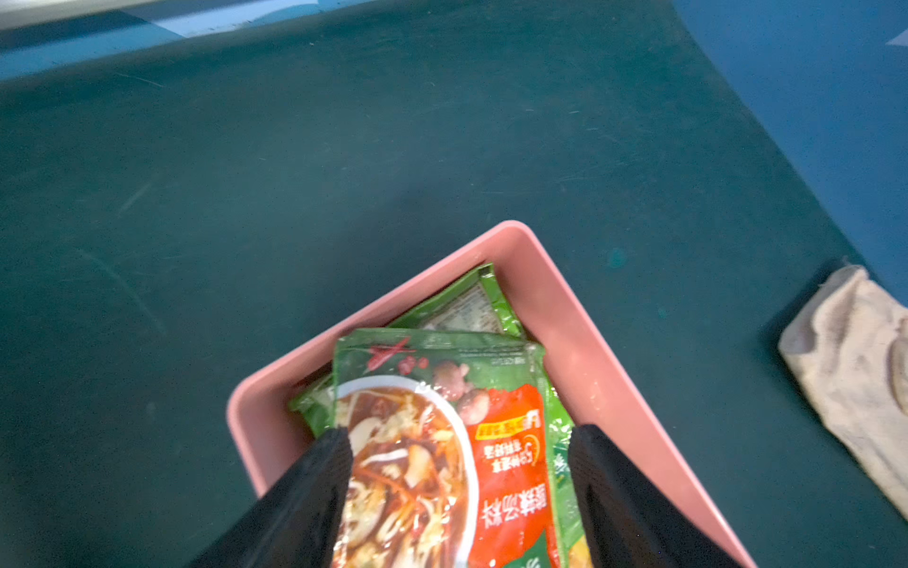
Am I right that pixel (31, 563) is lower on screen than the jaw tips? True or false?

True.

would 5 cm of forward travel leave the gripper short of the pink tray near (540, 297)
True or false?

True.

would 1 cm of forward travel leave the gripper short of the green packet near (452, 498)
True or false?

True.

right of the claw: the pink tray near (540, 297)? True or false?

True.

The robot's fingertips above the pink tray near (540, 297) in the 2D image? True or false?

False.

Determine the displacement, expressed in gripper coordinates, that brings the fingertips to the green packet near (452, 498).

0.6 cm left, 6.4 cm down, 2.7 cm forward.

